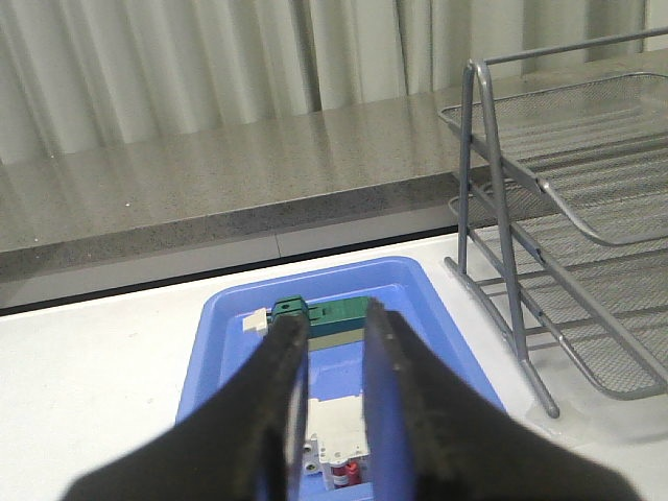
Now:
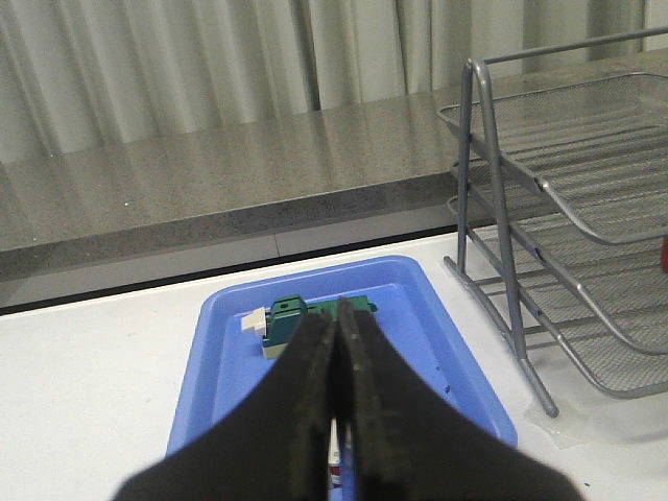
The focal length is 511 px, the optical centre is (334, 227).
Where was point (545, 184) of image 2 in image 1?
[546, 184]
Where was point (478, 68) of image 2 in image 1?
[479, 69]
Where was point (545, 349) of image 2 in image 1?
[546, 349]
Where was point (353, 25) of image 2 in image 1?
[354, 26]
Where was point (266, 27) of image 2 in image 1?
[267, 28]
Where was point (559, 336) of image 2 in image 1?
[561, 337]
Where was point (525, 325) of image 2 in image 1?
[526, 325]
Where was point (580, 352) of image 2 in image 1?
[582, 353]
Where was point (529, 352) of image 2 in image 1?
[531, 352]
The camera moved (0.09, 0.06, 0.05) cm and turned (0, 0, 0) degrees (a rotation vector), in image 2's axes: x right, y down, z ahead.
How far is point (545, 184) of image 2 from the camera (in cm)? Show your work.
Same point in image 1: (546, 184)
Lens distortion: small
Corrected for the turn = (546, 184) rotated by (0, 0, 0) degrees = (546, 184)
Shift in x = 546 − 545 = 1 px, too small to triangulate
Depth by eye ≈ 36.0 cm
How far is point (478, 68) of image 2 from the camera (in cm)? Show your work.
Same point in image 1: (479, 69)
Lens distortion: small
Corrected for the turn = (479, 69) rotated by (0, 0, 0) degrees = (479, 69)
Shift in x = 479 − 478 = 1 px, too small to triangulate
Depth by eye ≈ 41.9 cm
